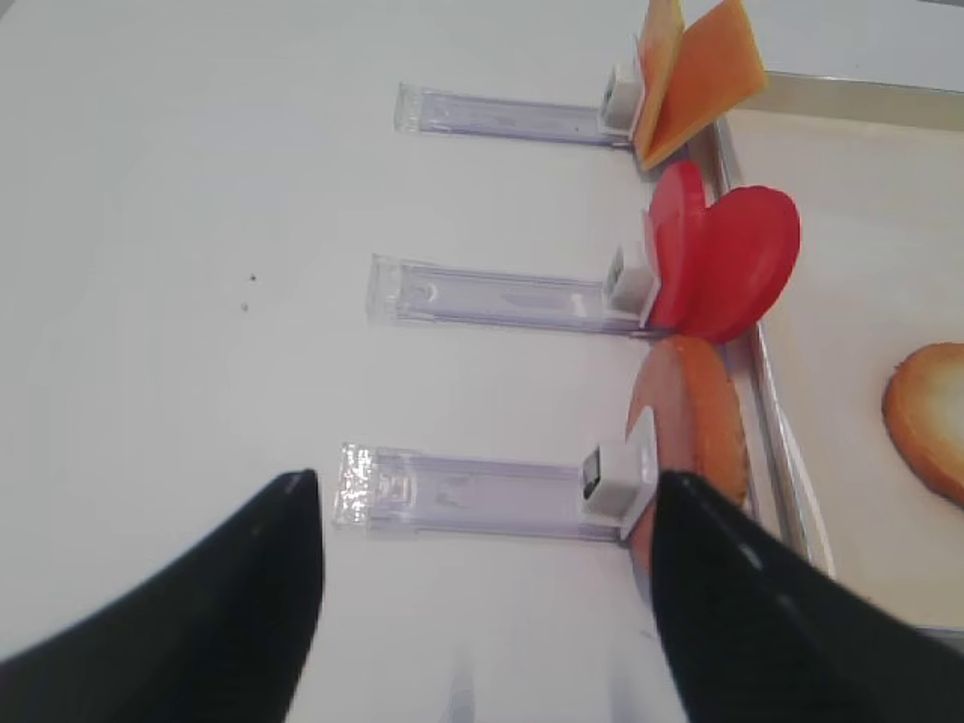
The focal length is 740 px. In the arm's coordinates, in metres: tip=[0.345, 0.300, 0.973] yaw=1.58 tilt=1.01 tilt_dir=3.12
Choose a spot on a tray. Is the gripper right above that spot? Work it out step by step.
Tray: at (844, 452)
Spot straight below the gripper: (459, 717)
Error right in the picture ≈ 0.189 m
Error up in the picture ≈ 0.116 m
Picture right, in the arm's axes = (cos(yaw), sin(yaw)) = (cos(1.58), sin(1.58)) = (-0.009, 1.000)
Picture up, in the arm's axes = (-sin(yaw), cos(yaw)) = (-1.000, -0.009)
Move = error right × picture right + error up × picture up = 0.189 × (-0.009, 1.000) + 0.116 × (-1.000, -0.009) = (-0.118, 0.188) m
Target = tip + move = (0.345, 0.300) + (-0.118, 0.188) = (0.227, 0.488) m
Length of the move = √((-0.118)² + 0.188²) = 0.222 m
Lined up (within 0.02 m)? 0.222 ≥ 0.02, so no
